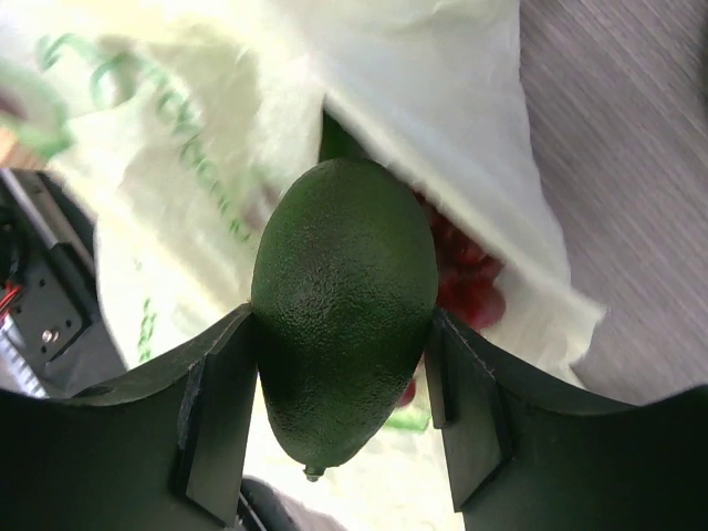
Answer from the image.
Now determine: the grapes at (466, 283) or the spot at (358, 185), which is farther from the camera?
The grapes at (466, 283)
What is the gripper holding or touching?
a dark green avocado-like fruit
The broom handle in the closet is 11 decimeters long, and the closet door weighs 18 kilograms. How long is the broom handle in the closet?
The broom handle is 11 decimeters long.
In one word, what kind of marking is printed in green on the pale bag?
Lettering
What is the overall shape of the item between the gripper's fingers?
It is an elongated oval, like an egg.
